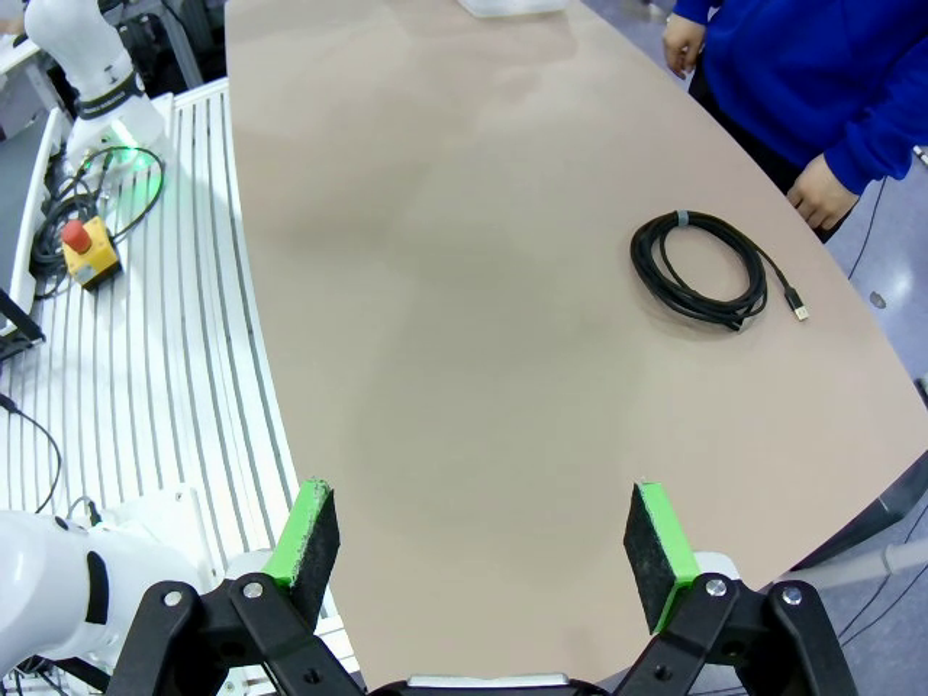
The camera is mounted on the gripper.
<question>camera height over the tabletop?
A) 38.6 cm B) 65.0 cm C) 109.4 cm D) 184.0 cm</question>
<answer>A</answer>
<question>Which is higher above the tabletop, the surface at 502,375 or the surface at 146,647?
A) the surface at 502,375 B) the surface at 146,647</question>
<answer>B</answer>
